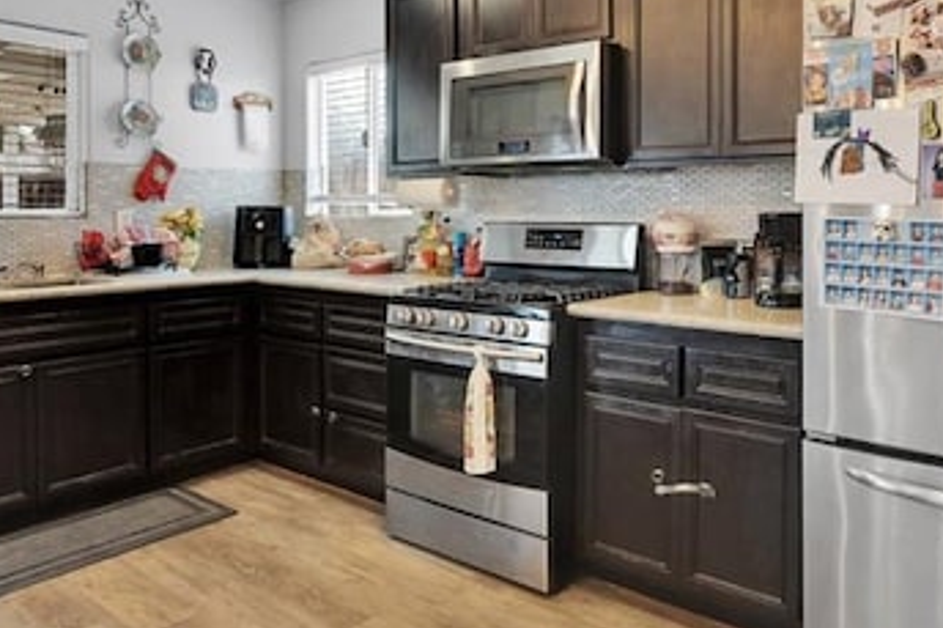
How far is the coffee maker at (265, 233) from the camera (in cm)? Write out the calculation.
Edge pixels: (261, 205), (261, 269)
True span ≈ 33.9 cm
Apparent span = 269 − 205 = 64 px
Focal length ≈ 820 px
Distance = focal length × true span ÷ apparent span = 820 × 33.9 ÷ 64 = 434.3 cm
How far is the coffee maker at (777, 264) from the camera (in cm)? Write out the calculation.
Edge pixels: (777, 211), (777, 307)
True span ≈ 30.7 cm
Apparent span = 307 − 211 = 96 px
Distance = focal length × true span ÷ apparent span = 820 × 30.7 ÷ 96 = 262.2 cm
